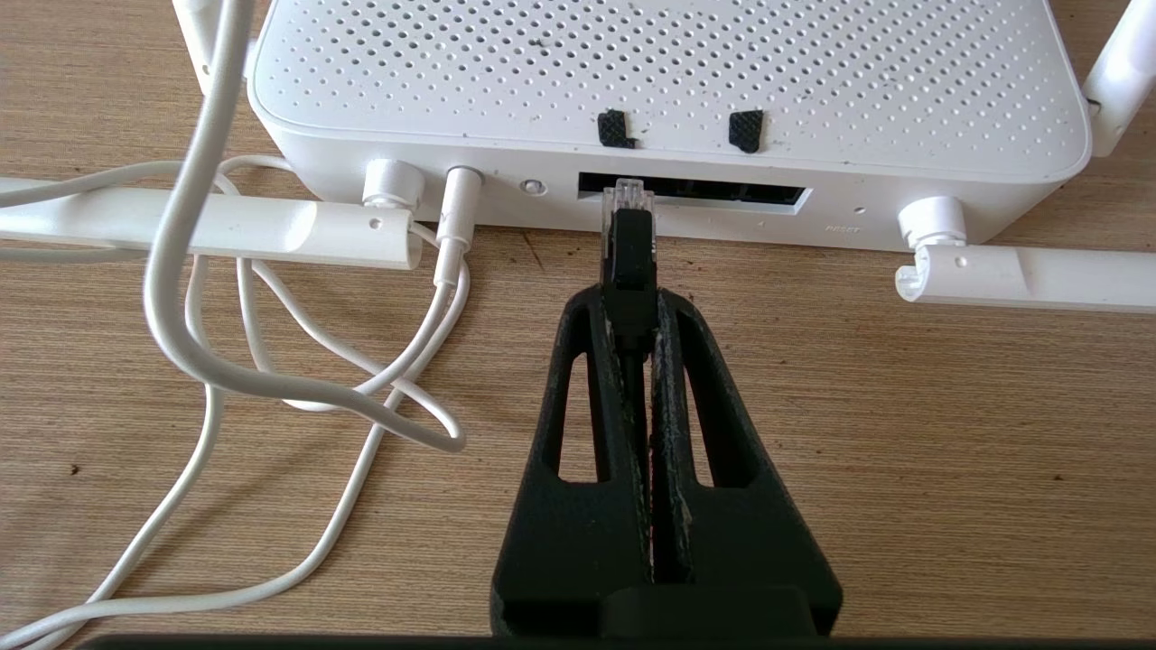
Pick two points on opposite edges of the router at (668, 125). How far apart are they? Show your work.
Physical span ~ 20.1 cm
Opposite edges: (264, 125), (1090, 125)
Span in the image = 1090 - 264 = 826 px
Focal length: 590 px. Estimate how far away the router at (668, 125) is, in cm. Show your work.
Depth = focal length * physical span / span in the image = 590 * 20.1 / 826 = 14.4 cm
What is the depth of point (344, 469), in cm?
14.3
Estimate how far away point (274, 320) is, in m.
0.156
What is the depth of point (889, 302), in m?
0.163
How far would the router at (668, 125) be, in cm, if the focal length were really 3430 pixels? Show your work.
Depth = focal length * physical span / span in the image = 3430 * 20.1 / 826 = 83.5 cm
